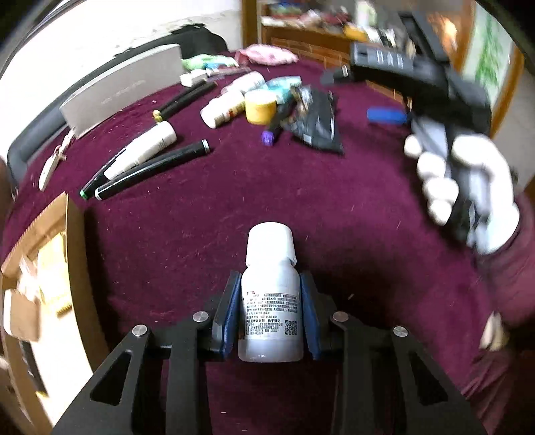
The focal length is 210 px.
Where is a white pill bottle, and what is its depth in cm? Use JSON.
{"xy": [272, 318], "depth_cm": 8.6}
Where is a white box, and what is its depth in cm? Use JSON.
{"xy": [156, 68], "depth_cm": 28.9}
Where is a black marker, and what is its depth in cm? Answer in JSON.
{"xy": [171, 159], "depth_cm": 19.2}
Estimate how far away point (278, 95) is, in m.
0.241
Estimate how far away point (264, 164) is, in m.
0.200
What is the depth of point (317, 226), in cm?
16.3
